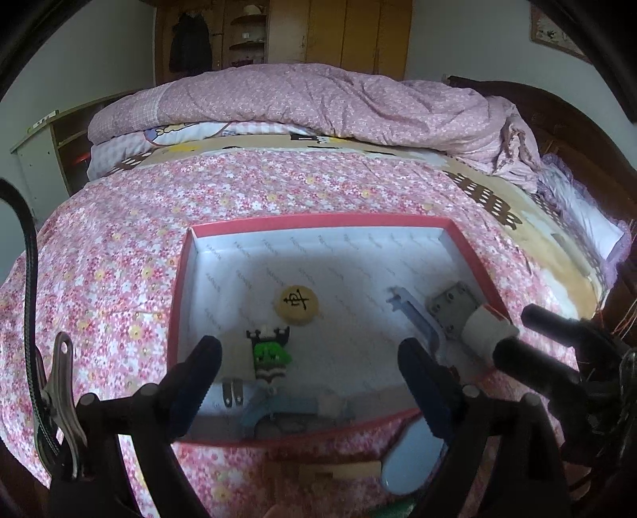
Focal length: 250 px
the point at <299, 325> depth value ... 0.184m
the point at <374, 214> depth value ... 0.234m
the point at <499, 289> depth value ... 0.225m
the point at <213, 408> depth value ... 0.138m
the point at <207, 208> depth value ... 0.279m
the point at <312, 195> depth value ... 0.314m
